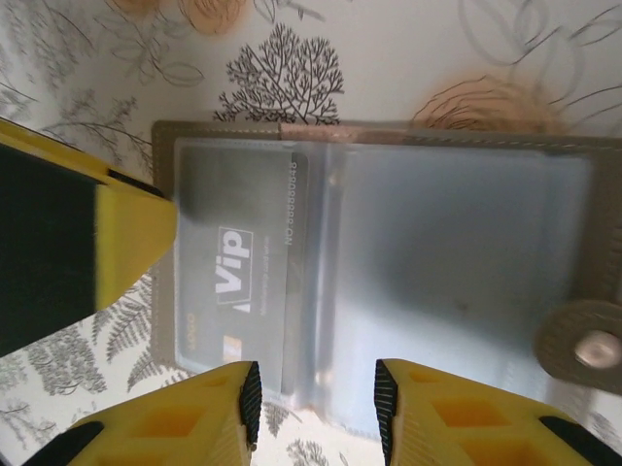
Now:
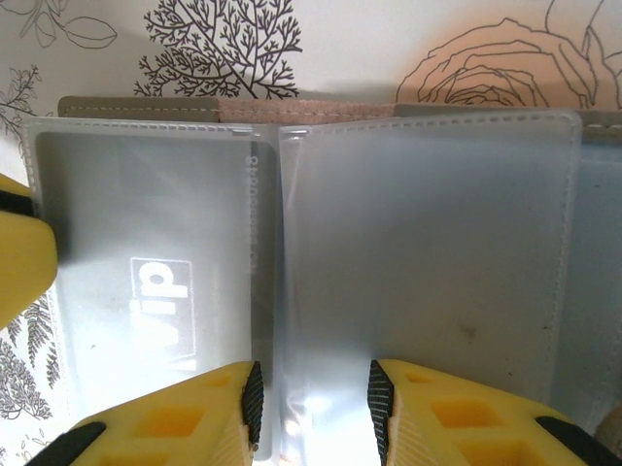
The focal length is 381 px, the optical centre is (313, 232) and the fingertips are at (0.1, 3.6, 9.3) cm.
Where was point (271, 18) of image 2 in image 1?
[322, 70]
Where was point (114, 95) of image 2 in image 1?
[197, 120]
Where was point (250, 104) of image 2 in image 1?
[303, 128]
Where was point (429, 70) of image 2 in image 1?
[433, 108]
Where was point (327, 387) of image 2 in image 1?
[350, 344]
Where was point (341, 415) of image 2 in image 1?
[361, 371]
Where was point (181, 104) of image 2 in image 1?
[251, 127]
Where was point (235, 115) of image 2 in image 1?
[292, 135]
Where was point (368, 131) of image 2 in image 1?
[390, 147]
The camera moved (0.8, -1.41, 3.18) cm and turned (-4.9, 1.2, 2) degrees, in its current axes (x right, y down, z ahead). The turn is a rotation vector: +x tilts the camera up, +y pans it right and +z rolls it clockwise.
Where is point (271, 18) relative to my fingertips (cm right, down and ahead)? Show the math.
Match in image 1: (322, 70)
Lens distortion: small
Without the rotation = (322, 70) rotated by (4.9, -1.2, -2) degrees = (308, 30)
Parallax in x = 308 - 271 = 37 px
Pixels from centre = 308 - 313 = -5 px
Depth = (focal length * move right - pixels from centre * move ahead) / parallax = (381 * 0.8 - (-5) * 3.18) / 37 = (304.8 - (-15.9)) / 37 = 320.7 / 37 = 8.7 cm
Right of the camera = (x - centre x) * depth / focal length = (271 - 313) * 8.7 / 381 = -1.0 cm
Down from the camera = (y - centre y) * depth / focal length = (18 - 232) * 8.7 / 381 = -4.9 cm
From the fingertips = (right, down, depth) - fingertips = (-1.0, -4.9, 8.7) - (0.1, 3.6, 9.3) = (-1.1, -8.5, -0.6) cm
Would the fingertips close on that exact spot? no
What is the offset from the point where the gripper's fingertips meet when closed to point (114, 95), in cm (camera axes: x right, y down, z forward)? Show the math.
Match in image 1: (197, 120)
Lens distortion: small
Without the rotation = (197, 120) rotated by (4.9, -1.2, -2) degrees = (180, 87)
Parallax in x = 180 - 114 = 66 px
Pixels from centre = 180 - 313 = -133 px
Depth = (focal length * move right - pixels from centre * move ahead) / parallax = (381 * 0.8 - (-133) * 3.18) / 66 = (304.8 - (-422.94)) / 66 = 727.74 / 66 = 11.0 cm
Right of the camera = (x - centre x) * depth / focal length = (114 - 313) * 11.0 / 381 = -5.7 cm
Down from the camera = (y - centre y) * depth / focal length = (95 - 232) * 11.0 / 381 = -4.0 cm
From the fingertips = (right, down, depth) - fingertips = (-5.7, -4.0, 11.0) - (0.1, 3.6, 9.3) = (-5.8, -7.6, 1.7) cm
Would the fingertips close on that exact spot? no
